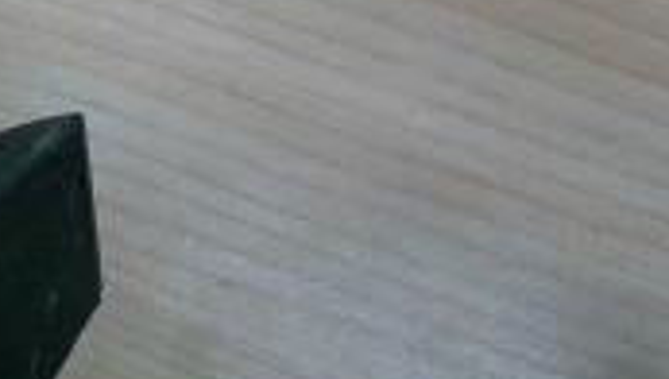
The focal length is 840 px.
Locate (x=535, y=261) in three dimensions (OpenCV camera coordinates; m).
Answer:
(0.032, 0.011, 0.132)

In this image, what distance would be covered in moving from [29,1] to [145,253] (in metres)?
0.054

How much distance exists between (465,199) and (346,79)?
2.9 cm

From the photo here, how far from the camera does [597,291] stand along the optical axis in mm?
130

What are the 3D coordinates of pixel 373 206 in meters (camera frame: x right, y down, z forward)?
(0.006, 0.003, 0.137)

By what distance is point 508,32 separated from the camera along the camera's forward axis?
0.483 ft

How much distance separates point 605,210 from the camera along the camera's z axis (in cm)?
13.5

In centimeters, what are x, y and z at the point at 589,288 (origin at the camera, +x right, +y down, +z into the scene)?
(4.0, 1.5, 13.0)

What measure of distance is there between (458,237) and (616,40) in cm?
4.7

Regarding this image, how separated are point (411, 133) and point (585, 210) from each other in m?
0.031

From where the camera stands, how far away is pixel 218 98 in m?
0.144

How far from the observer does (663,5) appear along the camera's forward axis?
0.148m

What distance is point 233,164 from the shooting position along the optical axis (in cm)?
14.0

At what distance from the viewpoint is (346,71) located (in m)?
0.146

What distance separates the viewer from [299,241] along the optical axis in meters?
0.135

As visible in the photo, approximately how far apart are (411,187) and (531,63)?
1.25 inches

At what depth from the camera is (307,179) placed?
13.9 cm

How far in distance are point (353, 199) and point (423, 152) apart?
0.55 inches
